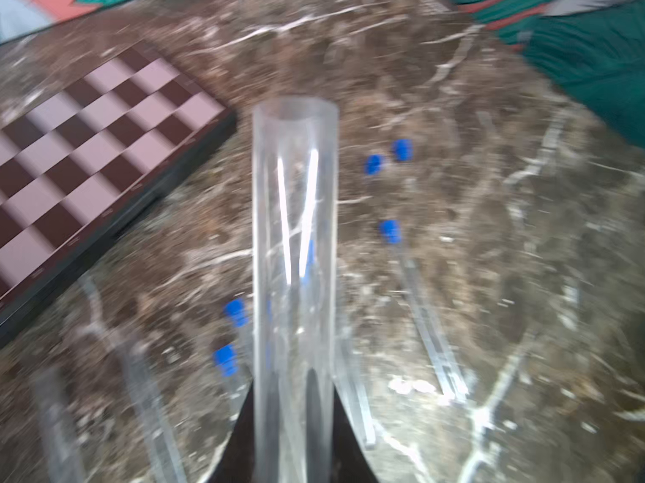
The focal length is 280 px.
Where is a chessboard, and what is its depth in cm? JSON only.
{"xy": [9, 221], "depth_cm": 23.2}
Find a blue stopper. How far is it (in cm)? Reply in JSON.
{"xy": [389, 226], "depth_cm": 29.0}
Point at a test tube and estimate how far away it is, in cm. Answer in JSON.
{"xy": [426, 320], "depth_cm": 26.7}
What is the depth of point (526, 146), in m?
0.362
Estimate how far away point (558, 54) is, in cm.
44.3
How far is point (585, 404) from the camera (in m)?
0.253
